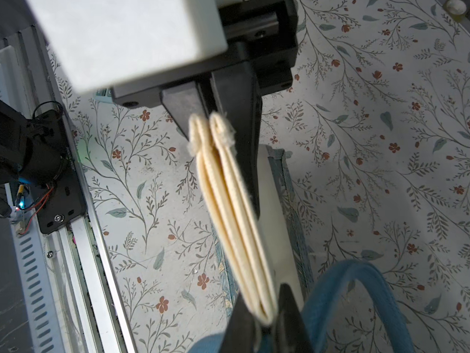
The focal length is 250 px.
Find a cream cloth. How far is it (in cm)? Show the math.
Position in the image: (211, 137)
Opposite edges: (214, 224), (255, 213)
Size in the image = sqrt((255 - 214)^2 + (224 - 213)^2) = 42 px
Physical size: about 1.4 cm
Distance from the camera = focal length * physical size / size in the image = 250 * 1.4 / 42 = 8.3 cm
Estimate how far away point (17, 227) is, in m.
0.383
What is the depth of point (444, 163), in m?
0.387
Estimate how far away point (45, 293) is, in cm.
36.7
